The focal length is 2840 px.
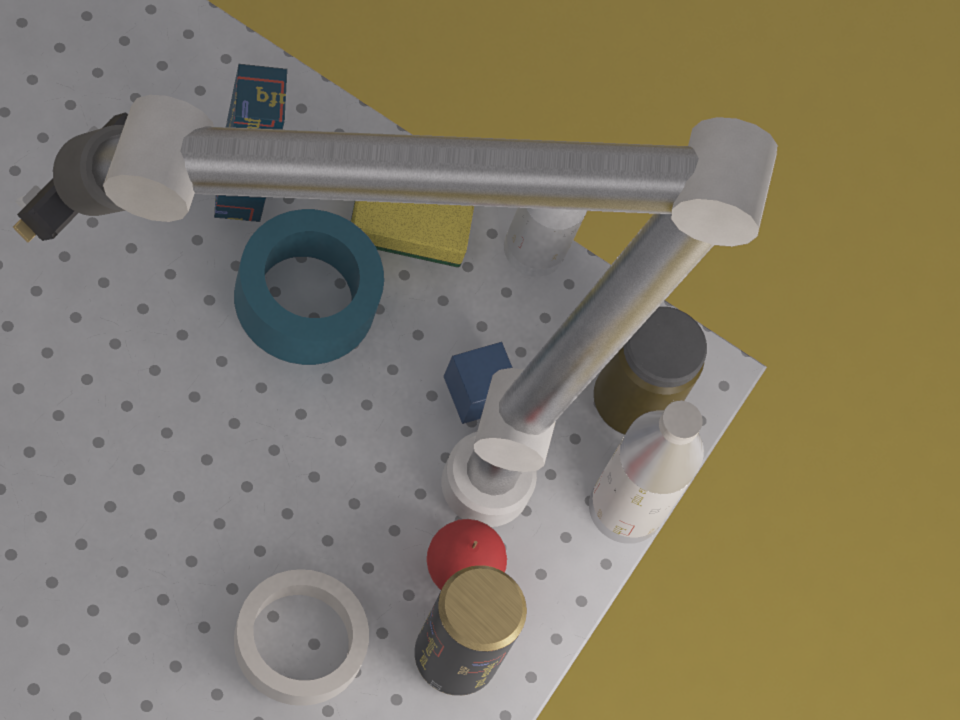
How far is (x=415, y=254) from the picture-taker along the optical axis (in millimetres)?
2313

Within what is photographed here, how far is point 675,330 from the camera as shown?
7.229 feet

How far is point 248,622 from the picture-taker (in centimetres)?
214.5

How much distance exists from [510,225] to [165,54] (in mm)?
322

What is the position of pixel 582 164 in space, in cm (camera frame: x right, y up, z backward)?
(6.2, 11.9, -172.7)

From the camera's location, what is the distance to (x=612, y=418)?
227.0 cm

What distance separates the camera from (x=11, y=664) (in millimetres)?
2124

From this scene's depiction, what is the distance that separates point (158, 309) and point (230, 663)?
29.8 centimetres

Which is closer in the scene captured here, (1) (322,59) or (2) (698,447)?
(2) (698,447)

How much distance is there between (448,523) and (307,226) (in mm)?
267

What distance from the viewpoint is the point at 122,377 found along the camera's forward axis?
87.86 inches

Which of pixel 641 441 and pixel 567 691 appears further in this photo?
pixel 567 691

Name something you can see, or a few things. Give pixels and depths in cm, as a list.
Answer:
- jar (651,368): 218.7 cm

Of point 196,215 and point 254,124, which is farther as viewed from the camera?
point 196,215

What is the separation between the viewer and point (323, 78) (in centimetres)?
237.0

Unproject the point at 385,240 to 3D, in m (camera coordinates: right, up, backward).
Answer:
(-0.076, 0.097, -2.297)

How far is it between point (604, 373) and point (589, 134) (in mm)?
942

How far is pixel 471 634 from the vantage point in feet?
6.787
